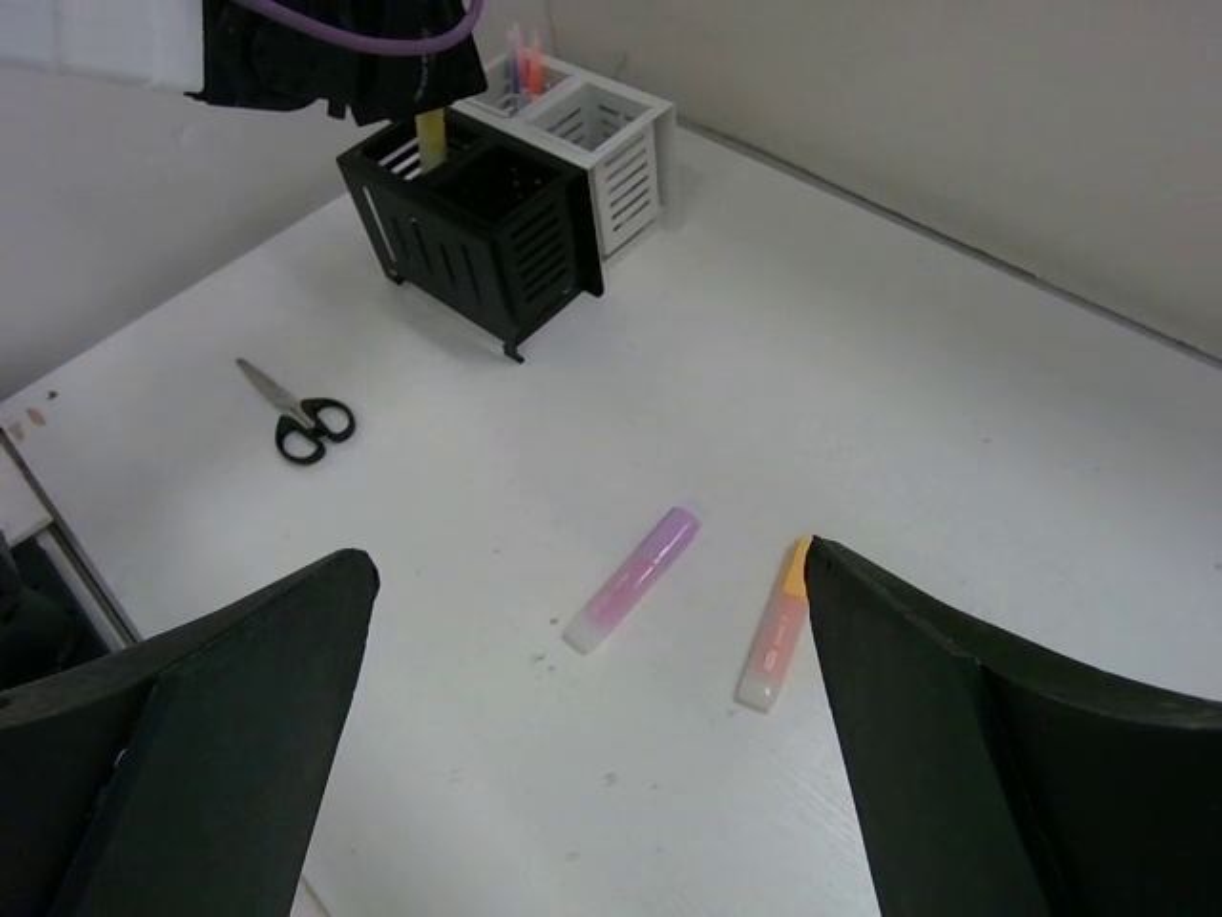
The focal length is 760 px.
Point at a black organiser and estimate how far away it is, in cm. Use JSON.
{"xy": [489, 230], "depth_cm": 54.4}
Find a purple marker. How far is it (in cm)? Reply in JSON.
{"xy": [669, 539], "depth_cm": 52.6}
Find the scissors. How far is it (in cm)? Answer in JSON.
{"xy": [302, 430], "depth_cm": 61.8}
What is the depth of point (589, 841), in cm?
42.8
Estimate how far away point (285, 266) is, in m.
0.748
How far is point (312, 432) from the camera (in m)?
0.614
